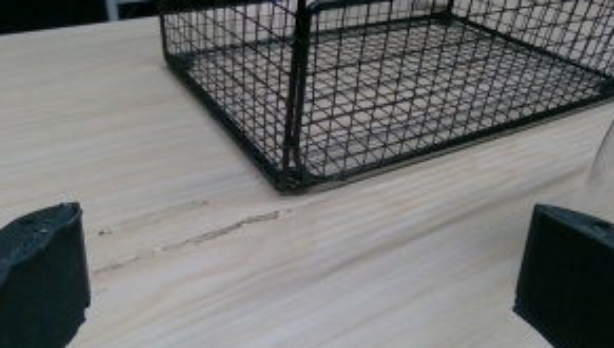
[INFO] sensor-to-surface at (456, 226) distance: 24.5 cm
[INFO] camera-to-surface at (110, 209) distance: 23.2 cm
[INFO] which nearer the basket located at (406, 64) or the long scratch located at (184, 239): The long scratch
